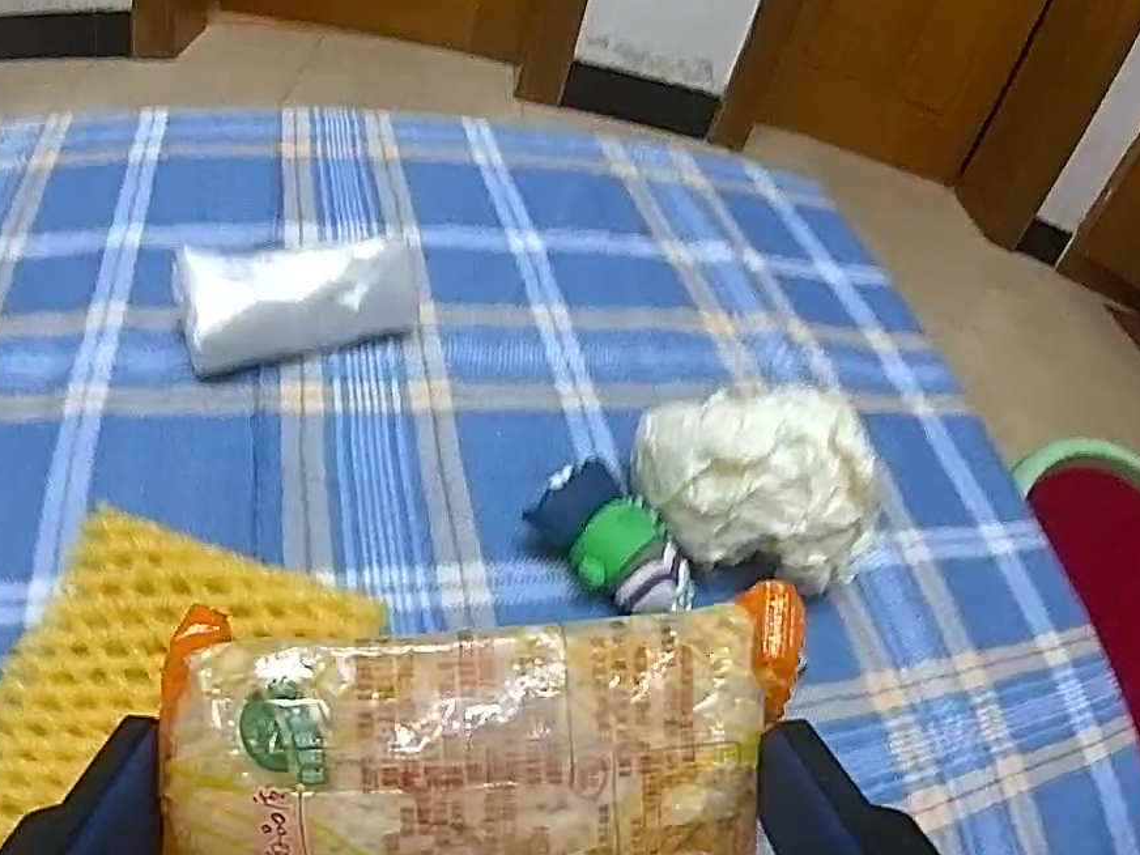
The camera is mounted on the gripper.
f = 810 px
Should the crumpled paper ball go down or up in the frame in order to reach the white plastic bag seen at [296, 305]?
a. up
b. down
a
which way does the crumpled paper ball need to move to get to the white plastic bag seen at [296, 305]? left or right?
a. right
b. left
b
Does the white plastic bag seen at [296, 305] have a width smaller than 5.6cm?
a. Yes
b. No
a
